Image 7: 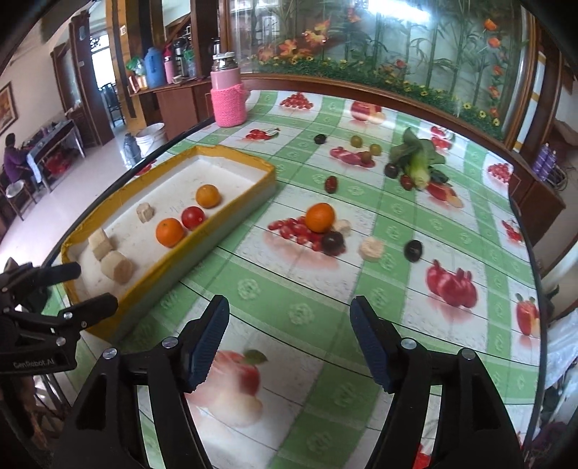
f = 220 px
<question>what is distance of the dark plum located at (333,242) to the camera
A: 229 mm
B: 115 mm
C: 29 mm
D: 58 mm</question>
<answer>A</answer>
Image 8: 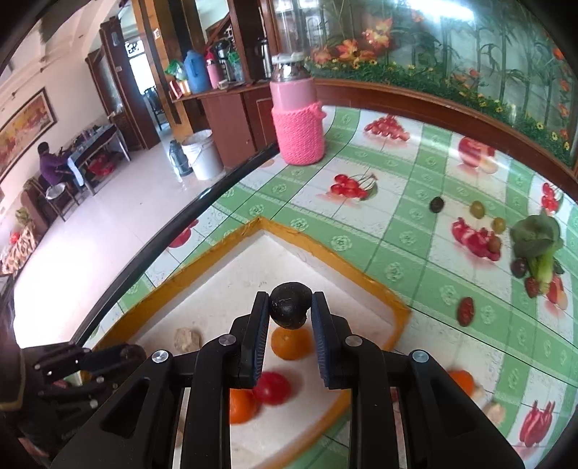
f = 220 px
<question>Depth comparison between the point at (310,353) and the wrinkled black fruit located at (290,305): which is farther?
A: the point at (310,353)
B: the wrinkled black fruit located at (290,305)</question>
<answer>A</answer>
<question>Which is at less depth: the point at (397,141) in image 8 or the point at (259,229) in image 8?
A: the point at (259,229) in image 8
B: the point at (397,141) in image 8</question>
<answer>A</answer>
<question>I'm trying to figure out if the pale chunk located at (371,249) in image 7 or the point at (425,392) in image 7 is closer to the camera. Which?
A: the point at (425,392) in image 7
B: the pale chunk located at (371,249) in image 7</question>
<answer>A</answer>
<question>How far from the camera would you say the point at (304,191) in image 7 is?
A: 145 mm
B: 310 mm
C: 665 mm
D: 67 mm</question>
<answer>B</answer>
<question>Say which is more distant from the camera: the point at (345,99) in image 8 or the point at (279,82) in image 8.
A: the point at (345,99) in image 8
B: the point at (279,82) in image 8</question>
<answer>A</answer>
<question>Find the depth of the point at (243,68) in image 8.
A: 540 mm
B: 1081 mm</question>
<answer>B</answer>
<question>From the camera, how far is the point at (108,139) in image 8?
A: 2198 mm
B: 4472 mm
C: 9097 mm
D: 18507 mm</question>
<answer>A</answer>
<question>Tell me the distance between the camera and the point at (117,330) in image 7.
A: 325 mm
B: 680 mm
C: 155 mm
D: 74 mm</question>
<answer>C</answer>
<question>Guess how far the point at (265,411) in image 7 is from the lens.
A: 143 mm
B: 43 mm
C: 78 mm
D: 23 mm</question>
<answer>A</answer>
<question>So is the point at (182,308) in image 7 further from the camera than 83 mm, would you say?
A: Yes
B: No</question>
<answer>A</answer>
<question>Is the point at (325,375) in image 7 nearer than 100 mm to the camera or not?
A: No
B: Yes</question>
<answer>A</answer>
